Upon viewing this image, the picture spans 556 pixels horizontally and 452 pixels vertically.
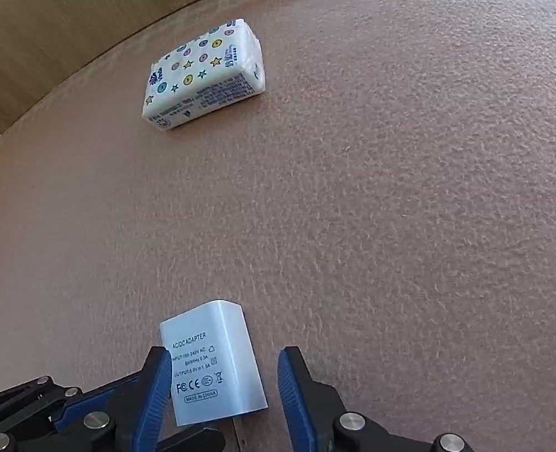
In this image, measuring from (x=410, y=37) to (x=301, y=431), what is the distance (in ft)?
0.63

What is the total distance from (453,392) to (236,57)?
18.6 cm

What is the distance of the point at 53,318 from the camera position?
20.9 centimetres

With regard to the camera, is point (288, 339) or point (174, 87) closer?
point (288, 339)

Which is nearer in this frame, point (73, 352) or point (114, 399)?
point (114, 399)

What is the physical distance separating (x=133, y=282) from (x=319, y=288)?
0.362 feet

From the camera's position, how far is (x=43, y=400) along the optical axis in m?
0.11

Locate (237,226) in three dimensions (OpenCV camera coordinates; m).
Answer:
(-0.020, 0.000, 0.166)

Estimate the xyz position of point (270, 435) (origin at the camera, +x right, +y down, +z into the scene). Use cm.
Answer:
(0.0, 8.6, 12.2)

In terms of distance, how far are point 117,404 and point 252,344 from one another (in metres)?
0.07

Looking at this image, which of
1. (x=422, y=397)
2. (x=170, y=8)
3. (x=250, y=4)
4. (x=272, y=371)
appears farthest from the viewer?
(x=170, y=8)

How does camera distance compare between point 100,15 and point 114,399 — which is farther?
point 100,15

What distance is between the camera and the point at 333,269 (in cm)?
13.9

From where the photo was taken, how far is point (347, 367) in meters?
0.12

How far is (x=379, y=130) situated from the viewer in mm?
151

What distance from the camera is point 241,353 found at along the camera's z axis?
0.13 metres

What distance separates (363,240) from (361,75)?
0.296 feet

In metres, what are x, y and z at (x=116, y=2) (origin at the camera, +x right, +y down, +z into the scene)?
(-0.155, -0.245, 0.276)

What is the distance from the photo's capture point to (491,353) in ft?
0.33

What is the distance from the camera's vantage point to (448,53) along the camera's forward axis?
0.15m

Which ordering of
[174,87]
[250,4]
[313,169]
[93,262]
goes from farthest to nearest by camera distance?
[250,4]
[93,262]
[174,87]
[313,169]

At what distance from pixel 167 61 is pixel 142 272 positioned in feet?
0.46

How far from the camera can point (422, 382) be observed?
10.8cm
